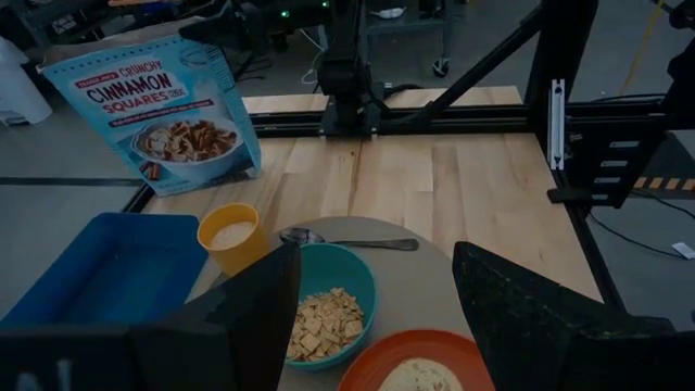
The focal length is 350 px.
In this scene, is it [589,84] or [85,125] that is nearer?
[589,84]

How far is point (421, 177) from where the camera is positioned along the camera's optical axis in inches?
24.71

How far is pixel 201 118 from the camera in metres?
0.569

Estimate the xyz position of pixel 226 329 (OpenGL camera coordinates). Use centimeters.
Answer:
(-2.0, -2.2, -5.8)

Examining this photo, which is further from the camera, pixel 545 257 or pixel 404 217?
pixel 404 217

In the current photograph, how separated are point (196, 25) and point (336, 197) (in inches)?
12.89

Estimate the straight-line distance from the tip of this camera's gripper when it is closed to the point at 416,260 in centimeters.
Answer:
40.6

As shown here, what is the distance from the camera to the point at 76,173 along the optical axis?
2.360 m

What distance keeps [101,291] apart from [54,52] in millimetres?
347

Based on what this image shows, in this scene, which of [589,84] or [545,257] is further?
[589,84]

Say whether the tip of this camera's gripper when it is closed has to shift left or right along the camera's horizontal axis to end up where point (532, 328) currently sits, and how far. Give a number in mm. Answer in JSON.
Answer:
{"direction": "right", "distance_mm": 26}

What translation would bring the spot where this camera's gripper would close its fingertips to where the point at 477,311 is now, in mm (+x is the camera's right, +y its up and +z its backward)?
(23, -10, 20)

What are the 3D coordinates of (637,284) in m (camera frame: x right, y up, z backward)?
(1.160, -0.343, -1.400)

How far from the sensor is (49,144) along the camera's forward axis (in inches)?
105.87

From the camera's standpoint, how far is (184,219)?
0.529 meters

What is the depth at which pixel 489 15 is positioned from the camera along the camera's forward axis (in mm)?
3320

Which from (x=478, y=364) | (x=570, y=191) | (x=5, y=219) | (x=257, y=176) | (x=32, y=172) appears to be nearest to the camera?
(x=478, y=364)

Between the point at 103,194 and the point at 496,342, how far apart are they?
102.00 inches

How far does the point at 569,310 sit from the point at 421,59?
3067mm

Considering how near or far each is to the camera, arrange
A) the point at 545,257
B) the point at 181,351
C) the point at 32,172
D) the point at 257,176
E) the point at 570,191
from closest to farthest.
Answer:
the point at 181,351 → the point at 545,257 → the point at 570,191 → the point at 257,176 → the point at 32,172

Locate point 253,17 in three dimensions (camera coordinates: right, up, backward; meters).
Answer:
(-0.115, 0.215, -0.414)

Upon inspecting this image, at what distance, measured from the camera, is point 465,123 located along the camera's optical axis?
2.327ft

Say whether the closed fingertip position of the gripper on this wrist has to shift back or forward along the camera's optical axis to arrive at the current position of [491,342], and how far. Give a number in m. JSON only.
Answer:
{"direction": "back", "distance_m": 0.025}

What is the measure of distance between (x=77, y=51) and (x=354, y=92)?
436 mm

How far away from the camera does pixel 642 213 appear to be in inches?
65.04

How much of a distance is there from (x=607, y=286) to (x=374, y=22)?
8.020 ft

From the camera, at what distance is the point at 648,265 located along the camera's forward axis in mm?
1453
